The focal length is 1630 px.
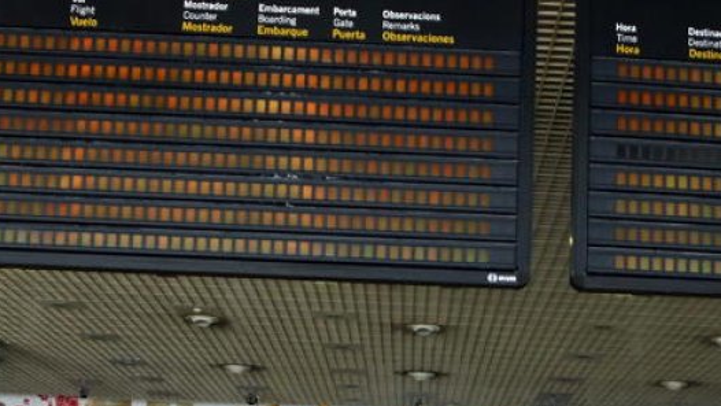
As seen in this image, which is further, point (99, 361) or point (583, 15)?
point (99, 361)

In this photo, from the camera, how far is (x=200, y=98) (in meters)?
5.35

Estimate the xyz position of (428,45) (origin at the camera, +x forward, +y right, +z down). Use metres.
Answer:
(5.27, 0.22, -0.50)

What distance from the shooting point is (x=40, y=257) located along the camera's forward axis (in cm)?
529

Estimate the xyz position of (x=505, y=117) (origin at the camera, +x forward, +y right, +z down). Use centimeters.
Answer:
(527, 47, -28)

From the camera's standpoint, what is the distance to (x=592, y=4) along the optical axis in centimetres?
519

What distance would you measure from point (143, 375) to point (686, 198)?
1500cm

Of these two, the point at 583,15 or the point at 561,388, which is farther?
the point at 561,388

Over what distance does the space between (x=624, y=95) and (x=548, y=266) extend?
7332 millimetres

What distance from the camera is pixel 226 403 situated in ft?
73.8

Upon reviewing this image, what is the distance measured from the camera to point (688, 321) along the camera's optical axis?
14.2m

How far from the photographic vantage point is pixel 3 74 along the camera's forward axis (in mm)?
5394

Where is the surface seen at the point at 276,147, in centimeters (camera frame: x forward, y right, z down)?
(533, -27, -18)

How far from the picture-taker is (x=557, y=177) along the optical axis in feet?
32.4

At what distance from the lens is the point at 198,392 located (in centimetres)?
2141

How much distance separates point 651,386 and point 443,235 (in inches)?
561

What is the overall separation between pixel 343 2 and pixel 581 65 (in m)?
0.79

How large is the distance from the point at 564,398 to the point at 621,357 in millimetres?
3908

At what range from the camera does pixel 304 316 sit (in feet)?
48.5

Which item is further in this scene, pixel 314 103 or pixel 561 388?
pixel 561 388

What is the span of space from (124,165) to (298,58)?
25.8 inches
